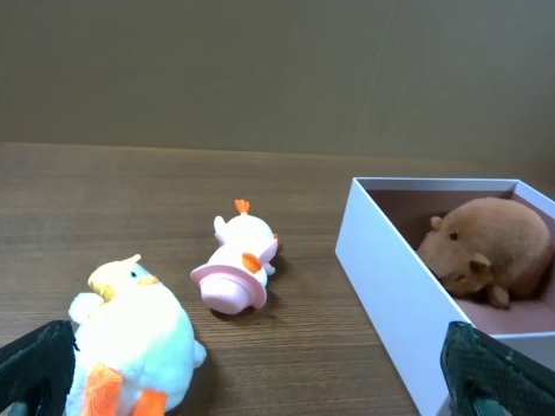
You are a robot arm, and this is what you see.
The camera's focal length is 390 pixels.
Relative to my fingers, the plush at x=487, y=248 is on my right.
The axial distance from the jaws to the plush at x=487, y=248 is 8 in.
